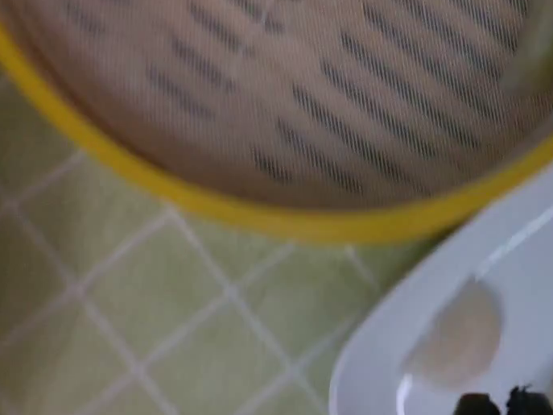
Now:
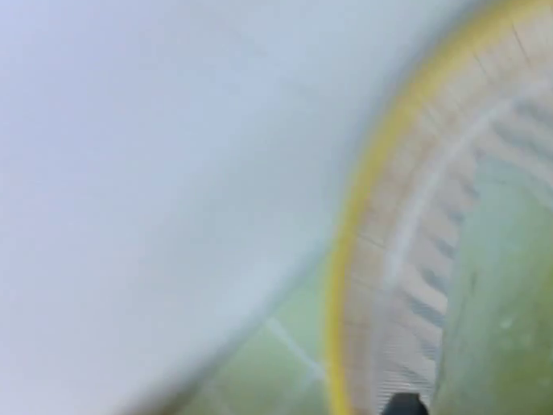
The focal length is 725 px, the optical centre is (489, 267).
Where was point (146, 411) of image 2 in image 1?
out of view
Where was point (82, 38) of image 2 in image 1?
out of view
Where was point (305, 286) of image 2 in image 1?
out of view
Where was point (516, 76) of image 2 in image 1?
out of view
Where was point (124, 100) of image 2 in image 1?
out of view
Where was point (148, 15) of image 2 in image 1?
out of view
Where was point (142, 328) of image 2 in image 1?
out of view
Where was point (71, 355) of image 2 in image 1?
out of view
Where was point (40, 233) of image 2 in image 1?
out of view
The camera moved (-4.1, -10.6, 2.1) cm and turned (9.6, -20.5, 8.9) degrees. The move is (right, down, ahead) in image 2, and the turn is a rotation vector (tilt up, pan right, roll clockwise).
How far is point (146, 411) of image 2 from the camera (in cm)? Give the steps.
Same point in image 1: out of view, so can't triangulate
Depth ≈ 35.6 cm
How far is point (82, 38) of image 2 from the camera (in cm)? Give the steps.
Same point in image 1: out of view, so can't triangulate
Depth ≈ 19.2 cm
